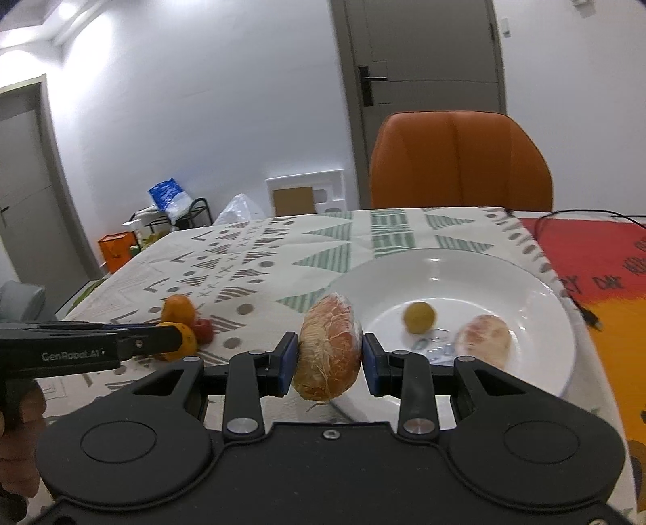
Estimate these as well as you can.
Input: how wide the small yellow fruit at column 420, row 316 is?
A) 44 millimetres
B) 16 millimetres
C) 27 millimetres
Output: C
Input: Which is closer: the white plate, the peeled segment at column 328, row 363?
A) the peeled segment
B) the white plate
Output: A
Input: Which object has the greater depth, the small yellow fruit at column 420, row 316 or the small orange fruit at column 178, row 309?
A) the small yellow fruit
B) the small orange fruit
Output: B
